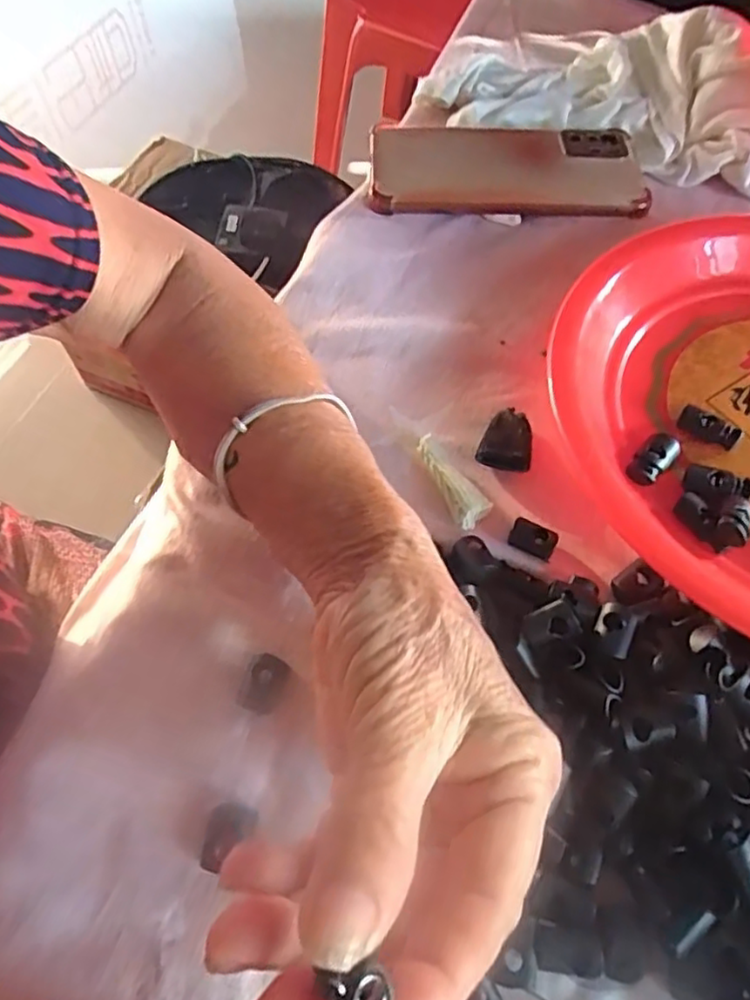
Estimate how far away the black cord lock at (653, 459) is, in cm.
29.1
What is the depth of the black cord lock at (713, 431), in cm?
30.1
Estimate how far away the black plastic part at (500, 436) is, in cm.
30.2
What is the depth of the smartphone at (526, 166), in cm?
39.7
